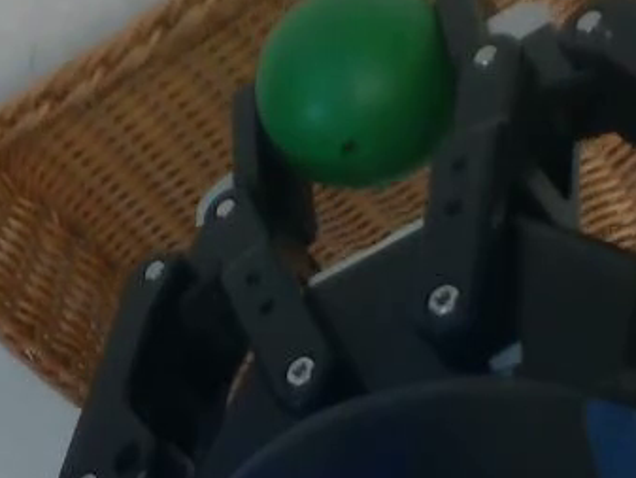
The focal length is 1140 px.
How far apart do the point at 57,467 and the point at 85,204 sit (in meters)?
0.206

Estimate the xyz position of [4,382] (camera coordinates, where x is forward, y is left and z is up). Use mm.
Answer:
(582, 161, -74)

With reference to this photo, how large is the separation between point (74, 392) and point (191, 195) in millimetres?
97

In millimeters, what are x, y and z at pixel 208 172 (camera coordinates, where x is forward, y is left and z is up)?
(467, 45, 27)

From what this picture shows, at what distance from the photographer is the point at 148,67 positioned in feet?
1.438

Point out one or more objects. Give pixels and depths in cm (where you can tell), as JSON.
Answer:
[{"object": "basket", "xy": [93, 193], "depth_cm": 47.8}, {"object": "ball", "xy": [355, 82]}]

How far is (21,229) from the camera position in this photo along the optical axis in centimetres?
47.4

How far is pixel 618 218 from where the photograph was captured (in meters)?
0.469

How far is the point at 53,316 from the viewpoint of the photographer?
479 millimetres

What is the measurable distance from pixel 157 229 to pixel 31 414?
0.167m

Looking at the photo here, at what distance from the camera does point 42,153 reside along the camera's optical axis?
46.5 centimetres

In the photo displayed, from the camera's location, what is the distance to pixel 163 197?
1.564ft

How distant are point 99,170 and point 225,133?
58mm

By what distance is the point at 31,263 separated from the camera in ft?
1.562

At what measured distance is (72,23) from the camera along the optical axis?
0.440 m
